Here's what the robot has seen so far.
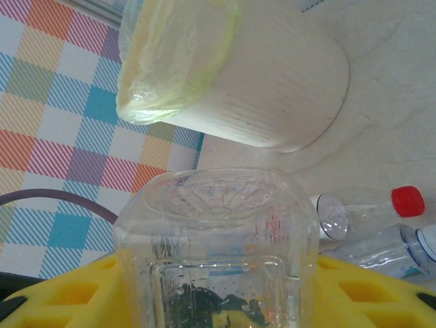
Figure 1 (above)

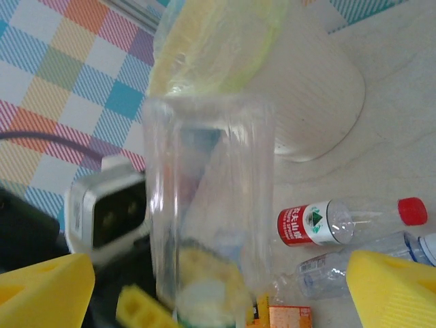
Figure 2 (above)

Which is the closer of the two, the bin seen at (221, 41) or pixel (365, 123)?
The bin seen at (221, 41)
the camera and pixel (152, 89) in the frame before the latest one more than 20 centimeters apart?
Yep
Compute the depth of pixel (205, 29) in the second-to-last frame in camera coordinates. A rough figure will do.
27 centimeters
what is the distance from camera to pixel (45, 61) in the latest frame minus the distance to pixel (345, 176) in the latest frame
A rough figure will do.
23 centimeters
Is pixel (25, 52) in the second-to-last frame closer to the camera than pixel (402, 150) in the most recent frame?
Nope
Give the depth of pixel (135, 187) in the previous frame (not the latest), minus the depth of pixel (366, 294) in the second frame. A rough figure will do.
70 centimeters
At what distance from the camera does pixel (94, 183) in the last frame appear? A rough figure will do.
15 centimeters
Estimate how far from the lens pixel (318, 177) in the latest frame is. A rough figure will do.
48 centimeters
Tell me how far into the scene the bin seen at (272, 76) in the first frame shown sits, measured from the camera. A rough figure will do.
34 centimeters
